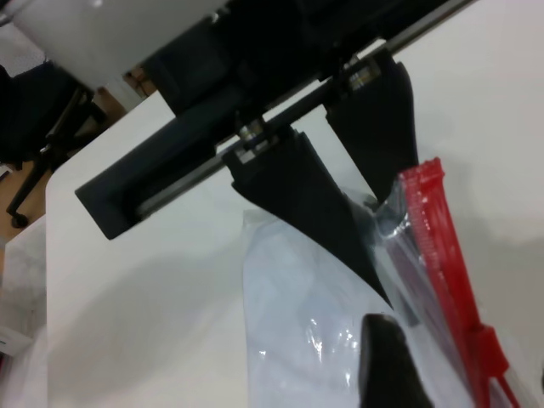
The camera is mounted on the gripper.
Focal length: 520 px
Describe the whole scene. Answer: A black gripper reaches down over a white tabletop, beside a clear plastic bag with a red zip edge. More dark shapes, blurred and close to the camera, show at the bottom. In the background at the left there is a dark chair on a brownish floor.
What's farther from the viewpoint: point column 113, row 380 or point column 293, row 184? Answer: point column 113, row 380
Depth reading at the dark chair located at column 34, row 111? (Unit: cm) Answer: 220.8
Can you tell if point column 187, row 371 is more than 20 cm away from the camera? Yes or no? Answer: Yes.
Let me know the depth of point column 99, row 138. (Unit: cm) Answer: 68.2
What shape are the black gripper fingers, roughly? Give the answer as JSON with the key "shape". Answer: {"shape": "long and tapered, narrowing toward the tip"}
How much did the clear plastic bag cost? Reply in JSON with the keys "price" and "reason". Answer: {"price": null, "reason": "The photo doesn't show what the bag cost."}
